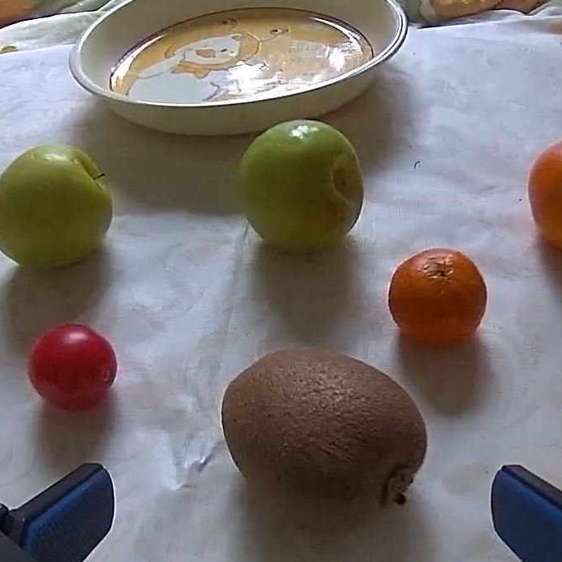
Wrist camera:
What's the camera depth reading for the green apple at (300, 186)? Tell me briefly.
The depth is 22.6 centimetres.
Can u tell how long the kiwi is
Tell me briefly.
Estimated 6.1 centimetres.
Could you tell me whether the green apple at (300, 186) would fit into a gap 3 centimetres wide?
no
Estimate depth: the kiwi. Tell me briefly.
The camera is 16.5 centimetres from the kiwi.
Compute the depth of the bowl in camera coordinates. Tell me briefly.
Looks like 36.2 centimetres.
